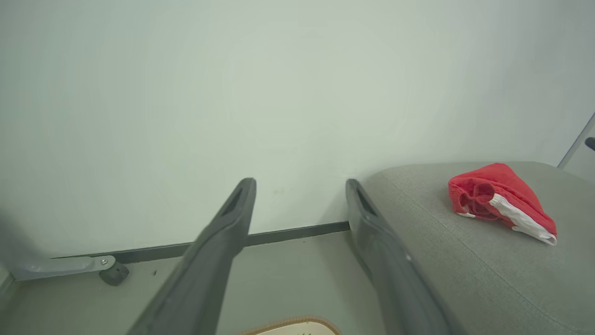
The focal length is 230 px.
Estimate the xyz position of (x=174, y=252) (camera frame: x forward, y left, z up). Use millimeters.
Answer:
(670, 370, -225)

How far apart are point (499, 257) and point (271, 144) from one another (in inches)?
21.28

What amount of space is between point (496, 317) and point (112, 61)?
2.690 feet

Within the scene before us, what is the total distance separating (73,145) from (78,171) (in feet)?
0.207

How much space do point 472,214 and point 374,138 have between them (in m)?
0.319

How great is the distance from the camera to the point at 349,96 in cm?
58.2

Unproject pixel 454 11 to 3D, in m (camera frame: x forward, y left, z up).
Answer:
(0.542, -0.393, 0.417)

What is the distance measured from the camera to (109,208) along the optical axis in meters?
0.536

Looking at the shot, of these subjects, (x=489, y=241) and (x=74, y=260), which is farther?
(x=74, y=260)

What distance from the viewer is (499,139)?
34.58 inches

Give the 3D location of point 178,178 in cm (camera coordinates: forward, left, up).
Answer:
(55.4, 29.5, -0.2)

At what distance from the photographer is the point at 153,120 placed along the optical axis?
0.467m

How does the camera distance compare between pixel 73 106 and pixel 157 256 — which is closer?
pixel 73 106

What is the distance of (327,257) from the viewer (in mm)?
774

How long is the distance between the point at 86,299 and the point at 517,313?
3.026ft

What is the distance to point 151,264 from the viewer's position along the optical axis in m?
0.648

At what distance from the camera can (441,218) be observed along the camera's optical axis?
1.672 ft

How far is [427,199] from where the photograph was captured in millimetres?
559

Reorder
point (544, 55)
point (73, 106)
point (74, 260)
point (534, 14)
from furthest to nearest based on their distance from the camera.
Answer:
point (544, 55) → point (534, 14) → point (74, 260) → point (73, 106)

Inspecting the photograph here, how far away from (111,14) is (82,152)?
277 millimetres

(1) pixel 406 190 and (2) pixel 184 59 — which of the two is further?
(1) pixel 406 190

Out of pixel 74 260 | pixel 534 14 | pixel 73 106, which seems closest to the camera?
pixel 73 106

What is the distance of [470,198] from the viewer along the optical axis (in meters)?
0.485
